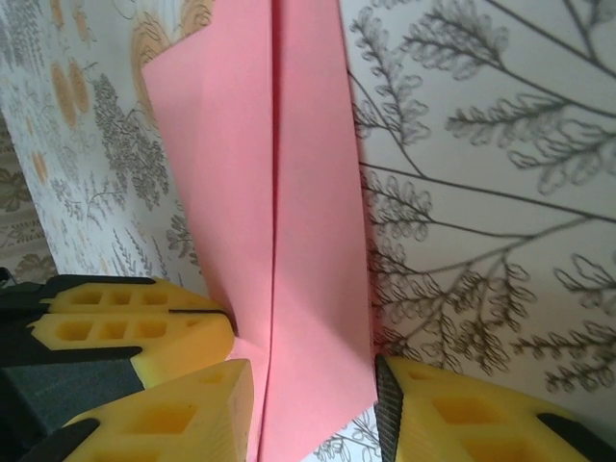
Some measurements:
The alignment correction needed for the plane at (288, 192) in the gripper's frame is 0.007 metres left and 0.038 metres up.
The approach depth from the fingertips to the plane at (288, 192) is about 0.025 metres.
